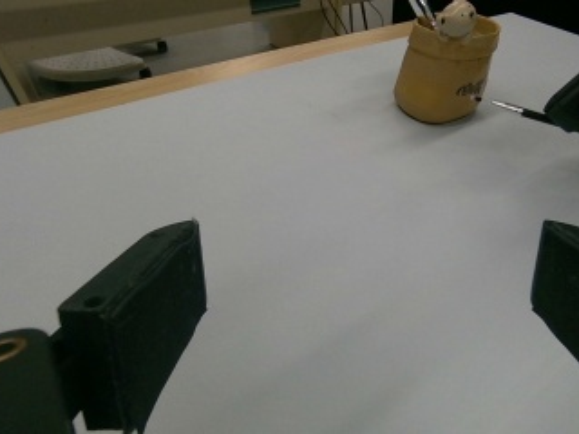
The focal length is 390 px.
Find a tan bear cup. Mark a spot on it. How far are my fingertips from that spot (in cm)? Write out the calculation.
Where the fingertips would meet: pixel (361, 243), depth ≈ 11.4 cm
Tan bear cup: pixel (446, 62), depth ≈ 32.6 cm
Forward = object depth − fingertip depth = 32.6 − 11.4 = 21.2 cm
Right of the fingertips ≈ 8.9 cm
Down from the fingertips ≈ -13.7 cm
Distance = √(forward² + right² + down²) = √(21.2² + 8.9² + (-13.7)²) = 26.8 cm
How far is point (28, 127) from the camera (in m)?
0.34
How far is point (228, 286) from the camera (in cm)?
22.7
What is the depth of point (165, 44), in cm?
207.3
